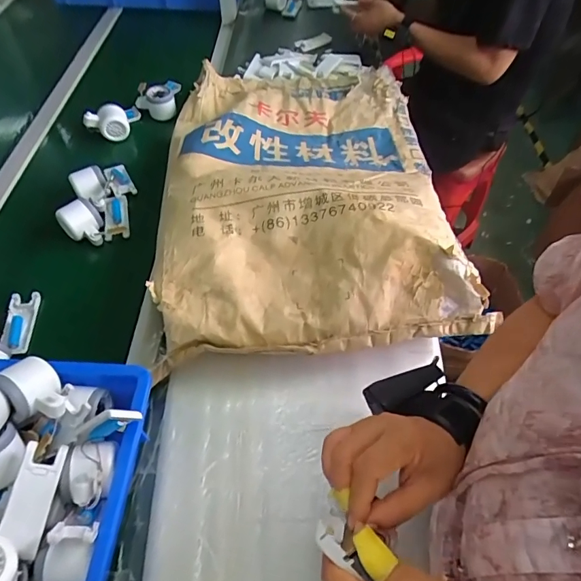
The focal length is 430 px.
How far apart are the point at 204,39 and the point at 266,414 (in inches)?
36.53

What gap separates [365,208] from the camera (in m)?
0.608

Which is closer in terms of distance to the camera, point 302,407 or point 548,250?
point 548,250

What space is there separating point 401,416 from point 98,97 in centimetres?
100.2

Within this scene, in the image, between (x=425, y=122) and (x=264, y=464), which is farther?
(x=425, y=122)

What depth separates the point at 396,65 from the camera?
1.818 meters

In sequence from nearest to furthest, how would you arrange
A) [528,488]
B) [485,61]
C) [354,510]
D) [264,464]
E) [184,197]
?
[528,488] → [354,510] → [264,464] → [184,197] → [485,61]

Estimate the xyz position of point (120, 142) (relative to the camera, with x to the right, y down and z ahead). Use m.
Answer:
(-0.362, -0.314, 0.914)

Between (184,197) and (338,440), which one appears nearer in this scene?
(338,440)

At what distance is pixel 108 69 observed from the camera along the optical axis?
3.326 ft

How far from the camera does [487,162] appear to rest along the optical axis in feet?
4.320

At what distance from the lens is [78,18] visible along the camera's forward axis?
1.280 metres

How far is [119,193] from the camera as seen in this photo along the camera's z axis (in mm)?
780

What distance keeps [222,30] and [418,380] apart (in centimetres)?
112.9

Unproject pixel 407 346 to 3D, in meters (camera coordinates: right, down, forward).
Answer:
(0.158, 0.076, 0.581)

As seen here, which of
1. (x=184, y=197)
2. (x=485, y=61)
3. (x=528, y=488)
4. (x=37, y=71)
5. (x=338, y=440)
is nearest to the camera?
(x=528, y=488)

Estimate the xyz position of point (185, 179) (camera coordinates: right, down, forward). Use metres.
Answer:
(-0.171, -0.181, 0.701)

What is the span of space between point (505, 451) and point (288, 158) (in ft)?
2.176

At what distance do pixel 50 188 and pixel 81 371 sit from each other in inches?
20.50

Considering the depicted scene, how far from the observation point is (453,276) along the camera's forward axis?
56.3 cm

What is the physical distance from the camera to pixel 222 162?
0.743 meters

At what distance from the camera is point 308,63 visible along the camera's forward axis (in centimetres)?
107.1

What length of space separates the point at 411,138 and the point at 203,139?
1.364ft
